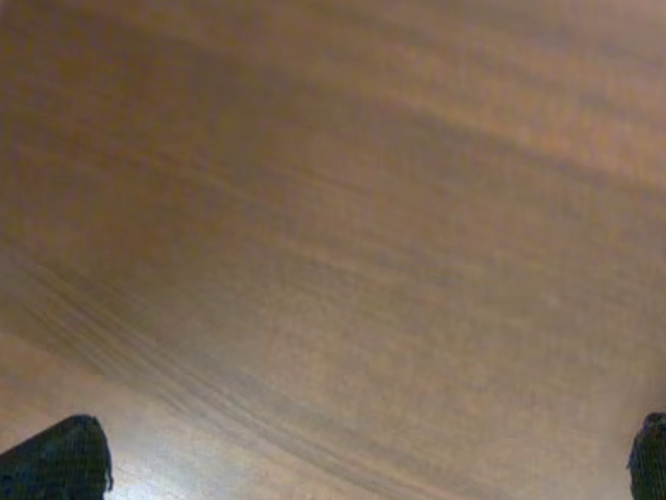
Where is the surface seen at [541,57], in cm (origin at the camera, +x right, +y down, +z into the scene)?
(15.1, -13.9, 38.9)

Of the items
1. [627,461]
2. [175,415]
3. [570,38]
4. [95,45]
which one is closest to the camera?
[627,461]

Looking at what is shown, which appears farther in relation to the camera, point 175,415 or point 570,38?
point 175,415

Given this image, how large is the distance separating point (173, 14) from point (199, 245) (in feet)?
0.64

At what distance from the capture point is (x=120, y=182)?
464 mm

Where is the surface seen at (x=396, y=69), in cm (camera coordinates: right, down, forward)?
(4.8, -13.6, 41.5)

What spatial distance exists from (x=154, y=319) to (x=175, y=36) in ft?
0.76

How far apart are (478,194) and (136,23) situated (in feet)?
1.05

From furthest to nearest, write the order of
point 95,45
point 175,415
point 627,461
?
point 95,45, point 175,415, point 627,461

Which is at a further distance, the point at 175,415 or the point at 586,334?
the point at 175,415

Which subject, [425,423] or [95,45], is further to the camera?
[95,45]

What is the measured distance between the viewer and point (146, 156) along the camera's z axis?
46.0 cm

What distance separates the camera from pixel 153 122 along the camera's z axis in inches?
18.19

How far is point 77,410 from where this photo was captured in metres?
0.45

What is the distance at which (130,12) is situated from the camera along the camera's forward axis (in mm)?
478

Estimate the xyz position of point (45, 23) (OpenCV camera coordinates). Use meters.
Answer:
(-0.248, -0.197, 0.499)

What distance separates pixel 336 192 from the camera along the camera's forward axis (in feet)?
1.37

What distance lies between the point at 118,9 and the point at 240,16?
0.365 feet

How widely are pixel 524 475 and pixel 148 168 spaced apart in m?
0.36

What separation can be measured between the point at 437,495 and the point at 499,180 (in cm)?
22.3

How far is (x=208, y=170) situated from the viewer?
17.53 inches

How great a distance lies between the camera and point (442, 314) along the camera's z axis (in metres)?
0.39

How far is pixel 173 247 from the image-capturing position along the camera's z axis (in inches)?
17.55
